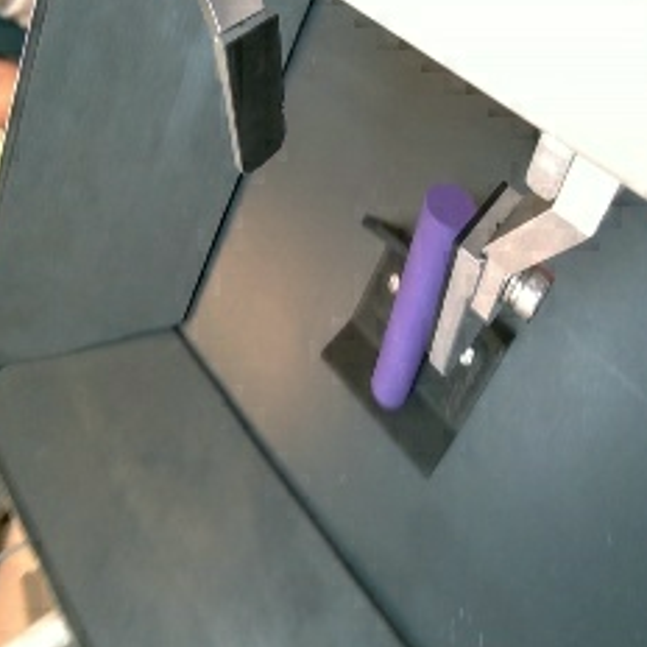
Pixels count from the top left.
From where the picture was taken, pixel [338, 249] is about 41 cm away.
Comparing how far pixel [428, 235] and pixel [46, 182] are from the camera, the farther is pixel [46, 182].
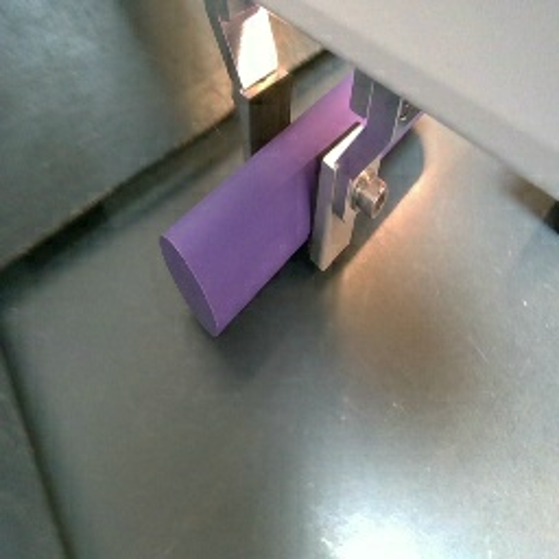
From where the picture was taken, pixel [282, 40] is about 19 cm away.
Comparing how far pixel [370, 527] and pixel [346, 317] are from the camera, the farther is pixel [346, 317].
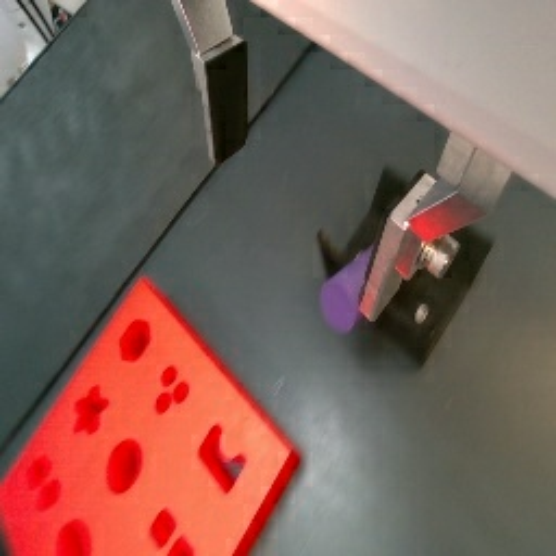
From where the picture was taken, pixel [70, 298] is about 44 cm away.
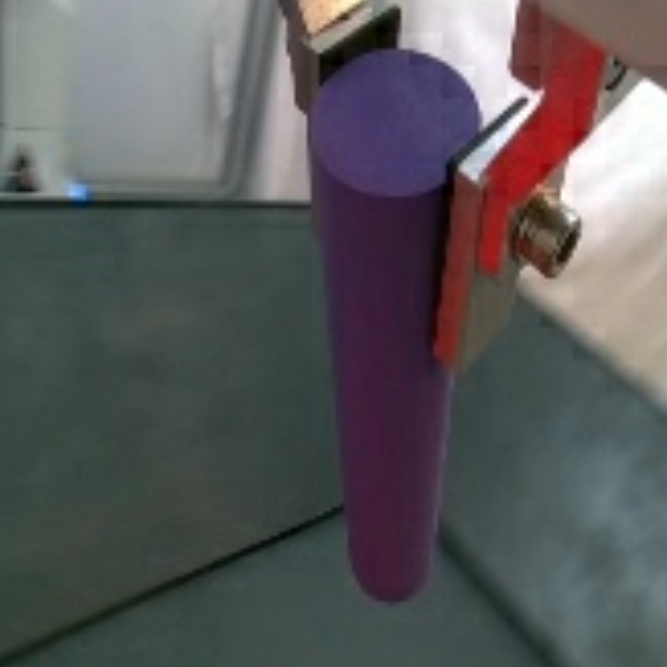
From where the picture was taken, pixel [509, 370] is about 64 cm away.
